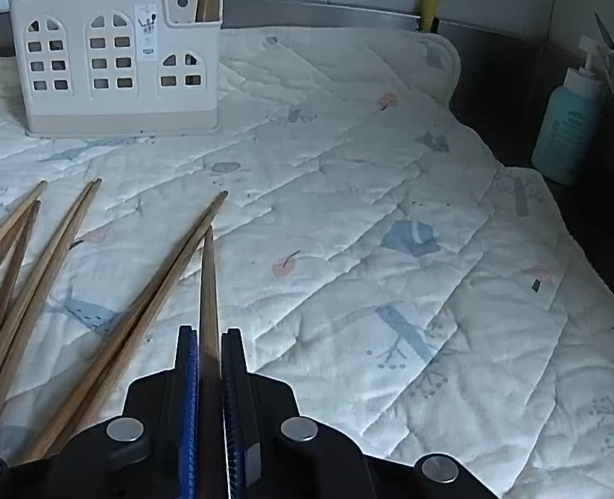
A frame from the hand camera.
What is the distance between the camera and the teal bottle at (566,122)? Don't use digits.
forty-two centimetres
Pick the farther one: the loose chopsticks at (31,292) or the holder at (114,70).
the holder
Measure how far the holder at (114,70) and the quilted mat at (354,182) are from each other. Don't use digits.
twenty-three centimetres
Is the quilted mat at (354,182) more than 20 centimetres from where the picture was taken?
yep
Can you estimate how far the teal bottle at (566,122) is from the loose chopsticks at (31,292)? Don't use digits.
fifty centimetres
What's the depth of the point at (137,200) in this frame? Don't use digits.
thirty-one centimetres
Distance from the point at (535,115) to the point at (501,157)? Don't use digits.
fifteen centimetres
